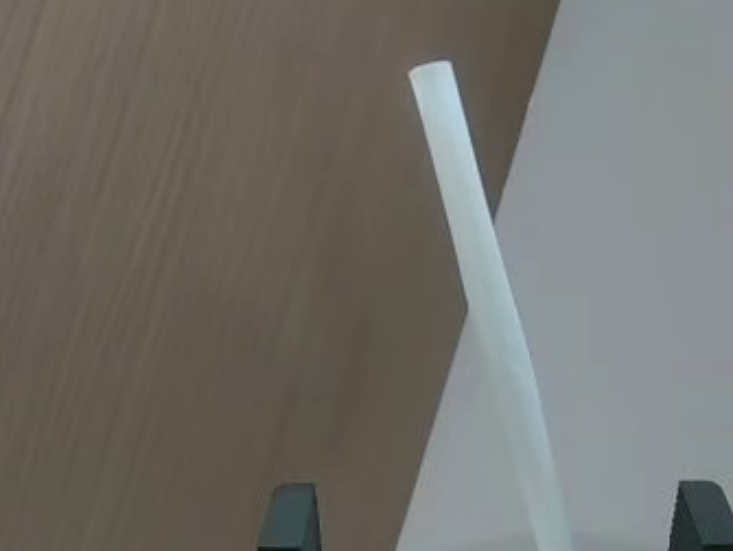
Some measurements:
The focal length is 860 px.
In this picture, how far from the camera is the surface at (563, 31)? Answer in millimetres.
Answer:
887 mm.
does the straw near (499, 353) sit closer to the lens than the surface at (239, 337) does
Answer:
Yes.
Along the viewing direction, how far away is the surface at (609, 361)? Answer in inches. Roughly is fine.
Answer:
32 in.
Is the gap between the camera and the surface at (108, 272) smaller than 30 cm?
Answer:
No.
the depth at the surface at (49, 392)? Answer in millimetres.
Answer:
456 mm.
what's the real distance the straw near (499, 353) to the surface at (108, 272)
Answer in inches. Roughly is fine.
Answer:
13 in.
